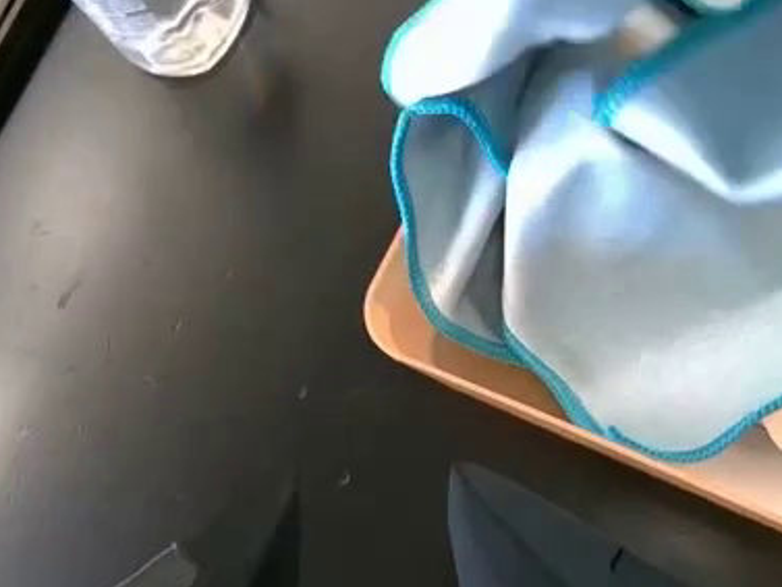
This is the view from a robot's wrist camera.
Operator: Tell me the sideways offset of the tan basket @ (x=476, y=368) relative to the end effector. I need it in centimetres.
Robot: Estimate: 3.9 cm right.
Operator: With 4 cm more along my pointing direction, would I still be short of the tan basket @ (x=476, y=368)?
Robot: Yep.
